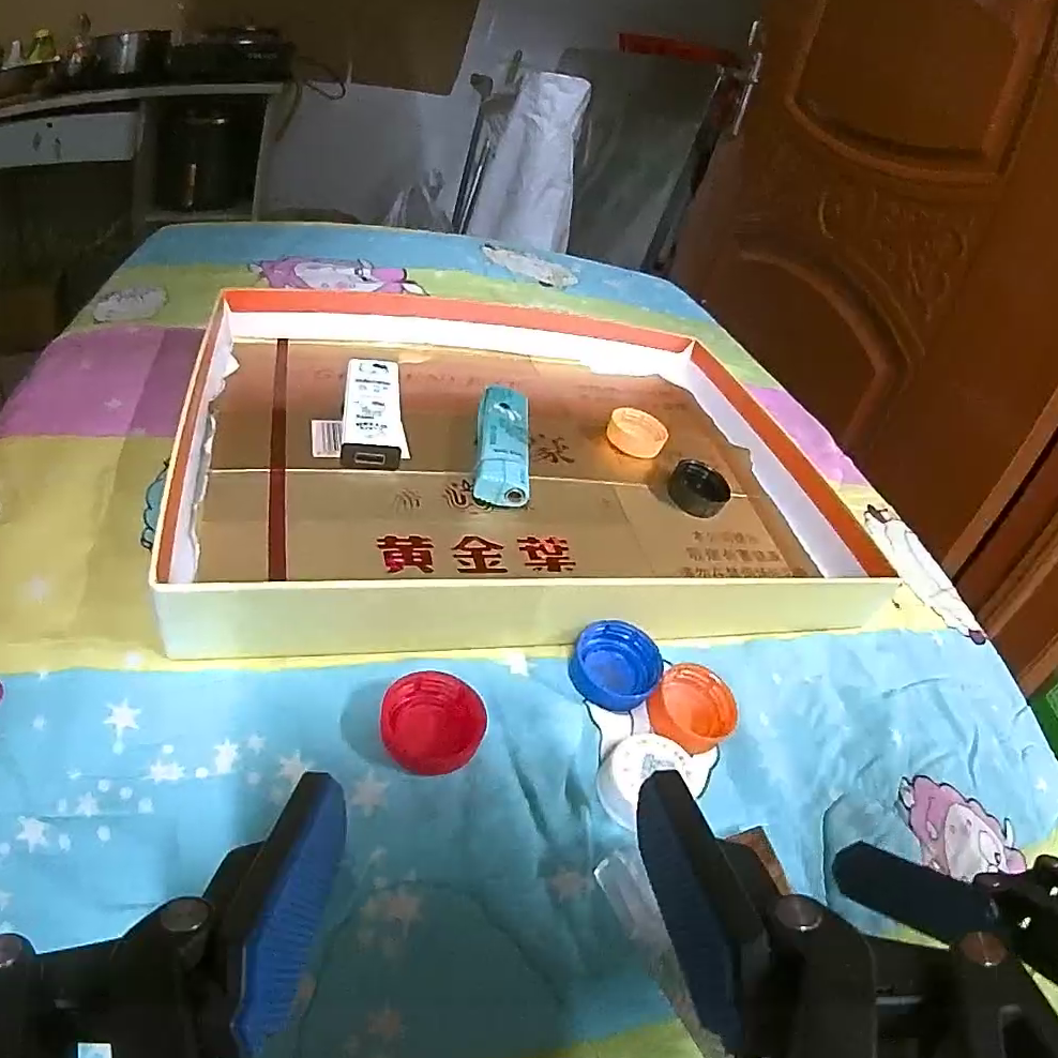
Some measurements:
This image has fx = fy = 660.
If I'm facing the camera, should I look to my left or right of the teal lighter to find the orange cap at (691, 705)?
left
If this photo were flipped upside down, would the red cap at (428, 714) appear above the teal lighter?
yes
Would a robot be mistaken if it reported that the orange cap at (691, 705) appears right of the teal lighter in the camera image?
no
If objects were handed over in order from the top of the image to the bottom, which of the teal lighter or the red cap at (428, 714) would be handed over first?
the teal lighter
